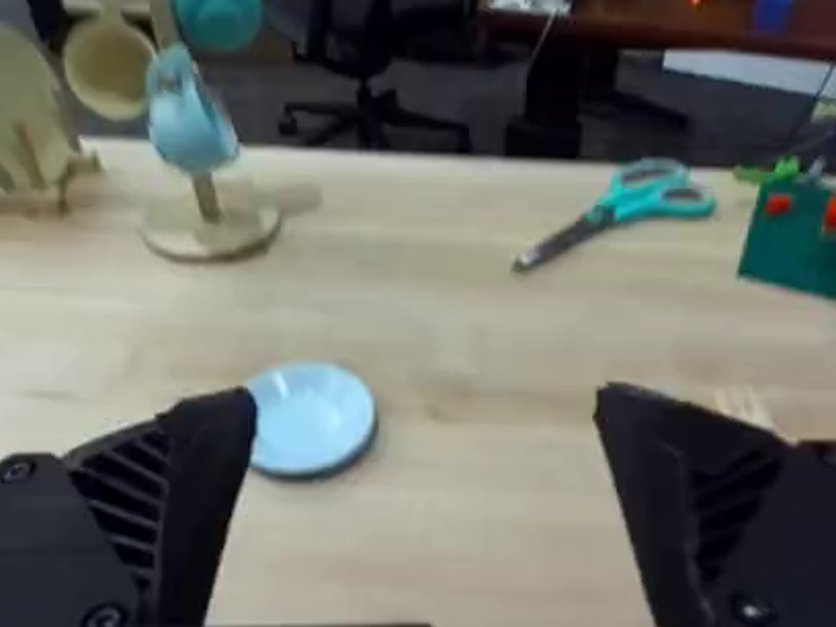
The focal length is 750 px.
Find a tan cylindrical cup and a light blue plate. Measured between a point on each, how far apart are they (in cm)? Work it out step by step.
Tan cylindrical cup: at (109, 52), depth: about 45.7 cm
Light blue plate: at (314, 400), depth: about 42.3 cm
Gap across the image: about 24.8 cm
Depth gap = 45.7 - 42.3 = 3.4 cm
Straight-line distance = sqrt(gap across the image^2 + depth gap^2) = sqrt(24.8^2 + 3.4^2) = 25.0 cm
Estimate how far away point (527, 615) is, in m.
0.34
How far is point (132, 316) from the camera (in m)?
0.48
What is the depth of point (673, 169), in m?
0.63
